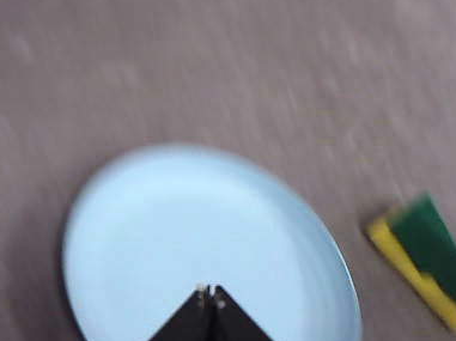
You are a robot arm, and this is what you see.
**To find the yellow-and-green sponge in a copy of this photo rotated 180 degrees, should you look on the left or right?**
Left

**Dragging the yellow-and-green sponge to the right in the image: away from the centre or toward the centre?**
Away from the centre

